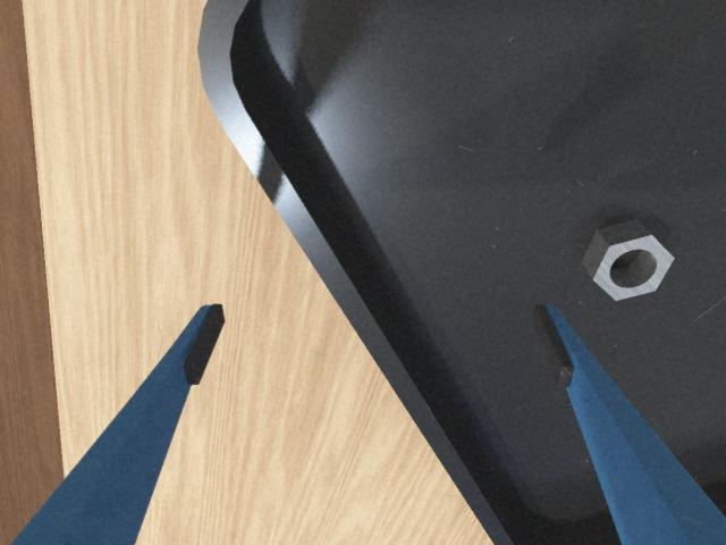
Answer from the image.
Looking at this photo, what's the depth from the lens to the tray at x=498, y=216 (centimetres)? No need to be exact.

From the viewpoint of this photo, the tray at x=498, y=216 is 16cm away.

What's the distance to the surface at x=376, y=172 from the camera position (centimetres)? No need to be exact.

The z-distance from the camera to the surface at x=376, y=172 is 15cm.

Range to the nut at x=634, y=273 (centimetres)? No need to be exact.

As far as I can tell, the nut at x=634, y=273 is 16cm from the camera.

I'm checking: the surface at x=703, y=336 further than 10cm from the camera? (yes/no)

yes

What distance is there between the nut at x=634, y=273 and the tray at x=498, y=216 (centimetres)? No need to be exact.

Between the nut at x=634, y=273 and the tray at x=498, y=216, the distance is 4cm.

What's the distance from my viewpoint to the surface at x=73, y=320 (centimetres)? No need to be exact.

The surface at x=73, y=320 is at a depth of 18cm.

